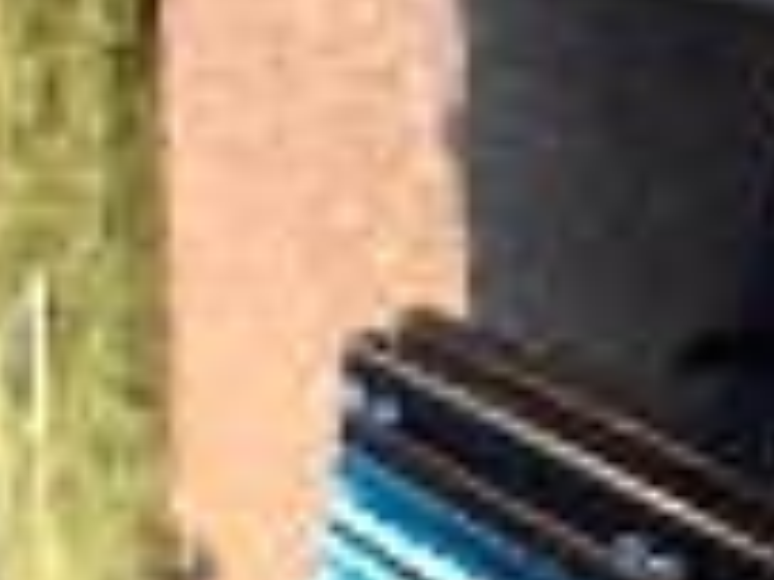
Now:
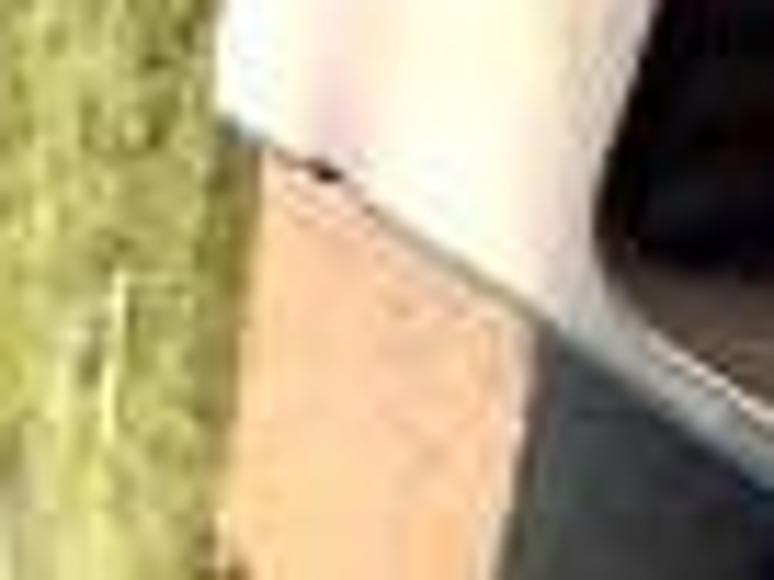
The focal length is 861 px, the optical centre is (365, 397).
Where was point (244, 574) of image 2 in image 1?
[211, 565]
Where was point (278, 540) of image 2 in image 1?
[238, 514]
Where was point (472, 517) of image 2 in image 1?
hidden
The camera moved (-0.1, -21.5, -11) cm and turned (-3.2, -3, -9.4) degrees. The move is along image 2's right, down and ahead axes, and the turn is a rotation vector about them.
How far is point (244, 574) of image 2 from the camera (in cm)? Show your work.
In image 1: (211, 565)
Lens distortion: small
With the camera's turn undone = (211, 565) rotated by (3.2, 3, 9.4) degrees = (237, 491)
Shift in y = 491 - 574 = -83 px
Pixels from centre = 491 - 397 = 94 px
Depth = (focal length * move down - pixels from centre * move ahead) / shift = (861 * (-21.5) - 94 * (-11)) / (-83) = (-18511.5 - (-1034)) / (-83) = -17477.5 / (-83) = 210.6 cm
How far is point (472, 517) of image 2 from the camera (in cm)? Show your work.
In image 1: hidden, so can't triangulate
Depth: about 140.5 cm
